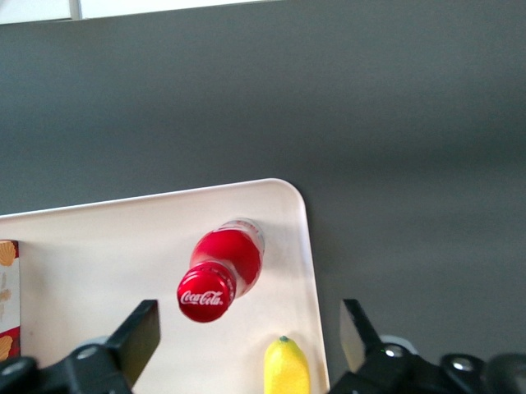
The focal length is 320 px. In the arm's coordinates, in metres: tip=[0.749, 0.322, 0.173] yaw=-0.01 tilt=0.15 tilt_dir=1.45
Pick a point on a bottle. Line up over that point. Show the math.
Bottle: at (220, 276)
Where the gripper would land: (250, 283)
Gap right in the image ≈ -0.012 m
Gap up in the image ≈ 0.015 m
Image right, in the arm's axes = (cos(yaw), sin(yaw)) = (cos(-0.01), sin(-0.01)) = (1.000, -0.010)
Image up, in the arm's axes = (-sin(yaw), cos(yaw)) = (0.010, 1.000)
Move = gap right * image right + gap up * image up = -0.012 * (1.000, -0.010) + 0.015 * (0.010, 1.000) = (-0.012, 0.015) m
New position = tip + move = (0.749, 0.322) + (-0.012, 0.015) = (0.737, 0.337) m
Length of the move = sqrt((-0.012)^2 + 0.015^2) = 0.019 m
Lined up before moving (within 0.02 m)? 0.019 < 0.02, so yes
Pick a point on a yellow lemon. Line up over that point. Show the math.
Yellow lemon: at (285, 368)
Where the gripper would land: (250, 283)
Gap right in the image ≈ 0.027 m
Gap up in the image ≈ -0.106 m
Image right, in the arm's axes = (cos(yaw), sin(yaw)) = (cos(-0.01), sin(-0.01)) = (1.000, -0.010)
Image up, in the arm's axes = (-sin(yaw), cos(yaw)) = (0.010, 1.000)
Move = gap right * image right + gap up * image up = 0.027 * (1.000, -0.010) + (-0.106) * (0.010, 1.000) = (0.026, -0.106) m
New position = tip + move = (0.749, 0.322) + (0.026, -0.106) = (0.775, 0.216) m
Length of the move = sqrt(0.026^2 + (-0.106)^2) = 0.109 m
Lined up before moving (within 0.02 m)? 0.109 >= 0.02, so no
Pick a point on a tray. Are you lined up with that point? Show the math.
Tray: at (99, 247)
Where the gripper would land: (250, 283)
Gap right in the image ≈ -0.167 m
Gap up in the image ≈ 0.007 m
Image right, in the arm's axes = (cos(yaw), sin(yaw)) = (cos(-0.01), sin(-0.01)) = (1.000, -0.010)
Image up, in the arm's axes = (-sin(yaw), cos(yaw)) = (0.010, 1.000)
Move = gap right * image right + gap up * image up = -0.167 * (1.000, -0.010) + 0.007 * (0.010, 1.000) = (-0.167, 0.009) m
New position = tip + move = (0.749, 0.322) + (-0.167, 0.009) = (0.582, 0.331) m
Length of the move = sqrt((-0.167)^2 + 0.009^2) = 0.167 m
Lined up (within 0.02 m)? 0.167 >= 0.02, so no
